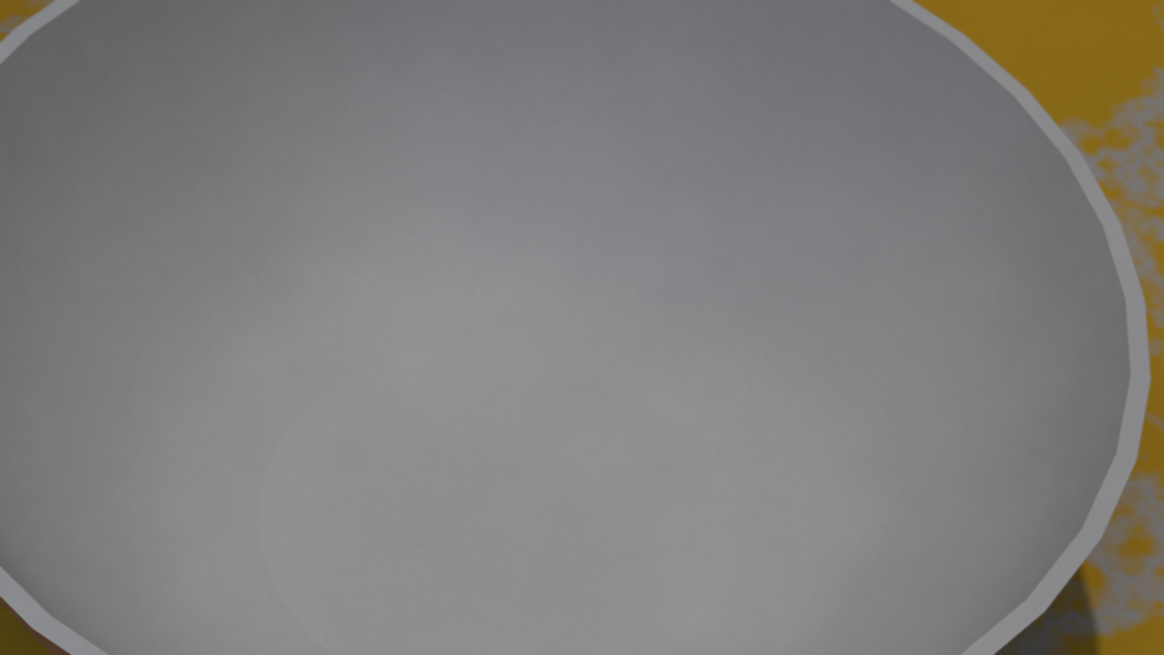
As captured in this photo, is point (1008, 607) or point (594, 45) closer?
point (1008, 607)

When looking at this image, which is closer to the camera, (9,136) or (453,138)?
(9,136)

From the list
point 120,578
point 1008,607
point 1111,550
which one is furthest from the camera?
point 1111,550

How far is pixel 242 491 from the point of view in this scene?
444 millimetres

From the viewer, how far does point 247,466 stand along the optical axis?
44.8 cm

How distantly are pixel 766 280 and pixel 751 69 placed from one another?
3.8cm

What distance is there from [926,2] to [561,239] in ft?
0.392

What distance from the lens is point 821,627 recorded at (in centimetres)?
42.4

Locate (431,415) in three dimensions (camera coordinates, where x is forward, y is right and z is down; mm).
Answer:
(460, -26, 15)

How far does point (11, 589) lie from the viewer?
35.4 cm

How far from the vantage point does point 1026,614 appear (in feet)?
1.191

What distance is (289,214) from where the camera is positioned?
0.471 m

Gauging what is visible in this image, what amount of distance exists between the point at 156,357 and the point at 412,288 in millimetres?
51

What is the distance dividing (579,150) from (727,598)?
9.2 centimetres

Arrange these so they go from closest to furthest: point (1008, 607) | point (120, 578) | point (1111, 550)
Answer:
point (1008, 607) < point (120, 578) < point (1111, 550)

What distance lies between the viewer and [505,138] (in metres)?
0.482

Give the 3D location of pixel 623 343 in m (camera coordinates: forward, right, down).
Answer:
(0.474, 0.007, 0.003)

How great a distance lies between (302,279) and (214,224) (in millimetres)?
19

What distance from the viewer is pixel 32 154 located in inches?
17.15

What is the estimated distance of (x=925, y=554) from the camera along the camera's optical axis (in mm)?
423

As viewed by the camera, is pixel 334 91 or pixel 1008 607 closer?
pixel 1008 607

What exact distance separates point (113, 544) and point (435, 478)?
0.191ft

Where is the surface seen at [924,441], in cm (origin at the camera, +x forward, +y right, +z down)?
(44.0, 5.7, 1.9)
